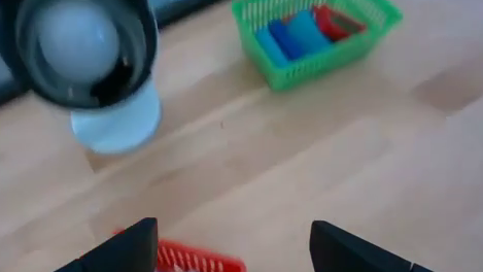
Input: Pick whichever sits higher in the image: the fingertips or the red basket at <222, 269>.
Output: The fingertips
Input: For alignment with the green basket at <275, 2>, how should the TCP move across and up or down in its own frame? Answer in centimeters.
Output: Right 7.6 cm, up 11.4 cm
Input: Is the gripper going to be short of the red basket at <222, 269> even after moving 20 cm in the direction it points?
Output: Nope
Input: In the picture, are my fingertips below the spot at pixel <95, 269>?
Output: Nope
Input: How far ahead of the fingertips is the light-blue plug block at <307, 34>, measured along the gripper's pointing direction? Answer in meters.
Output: About 0.305 m
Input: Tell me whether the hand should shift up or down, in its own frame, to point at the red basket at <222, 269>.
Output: Down
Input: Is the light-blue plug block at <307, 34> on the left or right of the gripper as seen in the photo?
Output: Right
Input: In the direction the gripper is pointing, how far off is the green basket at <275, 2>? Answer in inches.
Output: About 13.4 in
